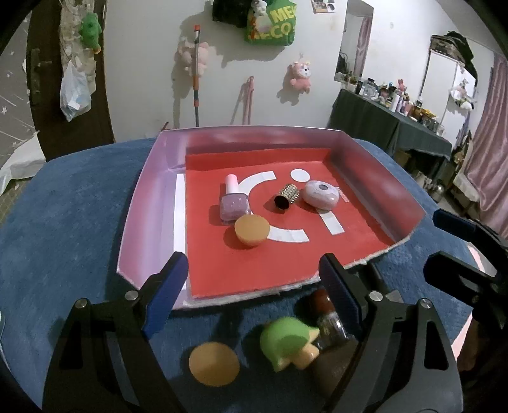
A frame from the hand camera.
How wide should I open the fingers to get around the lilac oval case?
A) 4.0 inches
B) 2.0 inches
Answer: B
